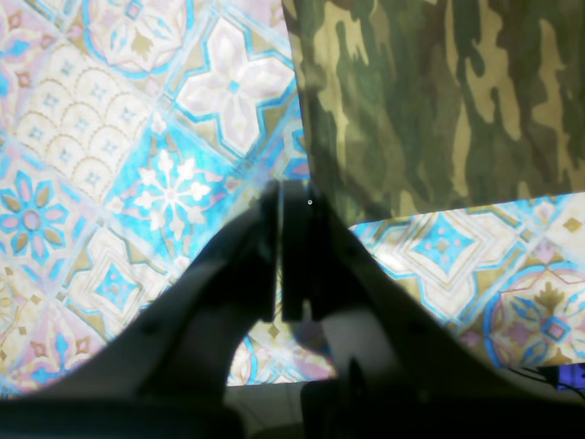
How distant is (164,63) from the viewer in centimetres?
22.7

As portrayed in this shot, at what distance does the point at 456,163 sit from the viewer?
0.208 meters

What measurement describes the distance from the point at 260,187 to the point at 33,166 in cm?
17.9

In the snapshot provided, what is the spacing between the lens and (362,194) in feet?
0.720

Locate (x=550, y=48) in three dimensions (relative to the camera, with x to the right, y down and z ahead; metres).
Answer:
(0.149, -0.099, 0.190)

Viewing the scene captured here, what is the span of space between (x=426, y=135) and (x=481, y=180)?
0.045 meters

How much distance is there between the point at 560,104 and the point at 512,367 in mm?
172

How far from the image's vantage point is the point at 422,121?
0.677ft

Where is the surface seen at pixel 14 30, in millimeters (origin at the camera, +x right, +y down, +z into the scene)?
(-202, -138, 239)

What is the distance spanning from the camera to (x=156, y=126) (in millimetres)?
235

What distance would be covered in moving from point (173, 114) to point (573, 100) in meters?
0.252

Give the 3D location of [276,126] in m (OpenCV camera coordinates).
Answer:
(-0.011, -0.063, 0.224)

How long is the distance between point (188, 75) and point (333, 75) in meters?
0.098

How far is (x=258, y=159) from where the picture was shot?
0.228 m

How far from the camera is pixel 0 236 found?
26.6cm

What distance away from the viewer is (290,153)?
0.740 feet

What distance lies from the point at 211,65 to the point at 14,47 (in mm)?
153

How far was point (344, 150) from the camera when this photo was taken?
0.711 ft
